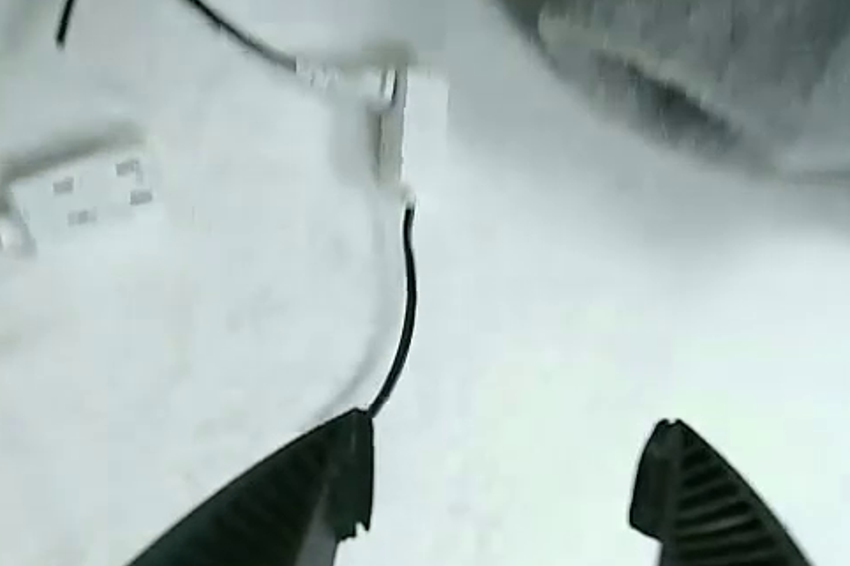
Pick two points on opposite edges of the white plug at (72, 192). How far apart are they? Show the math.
True size ~ 2.5 cm
Endpoints: (63, 163), (85, 230)
Size in the image = sqrt((85 - 63)**2 + (230 - 163)**2) = 71 px
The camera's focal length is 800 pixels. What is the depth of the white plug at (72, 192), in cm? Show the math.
Depth = focal length * true size / size in the image = 800 * 2.5 / 71 = 28.2 cm
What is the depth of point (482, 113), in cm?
36.5
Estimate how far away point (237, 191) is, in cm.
32.3
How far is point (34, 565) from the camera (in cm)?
28.9
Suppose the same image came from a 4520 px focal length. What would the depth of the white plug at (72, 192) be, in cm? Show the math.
Depth = focal length * true size / size in the image = 4520 * 2.5 / 71 = 159.2 cm
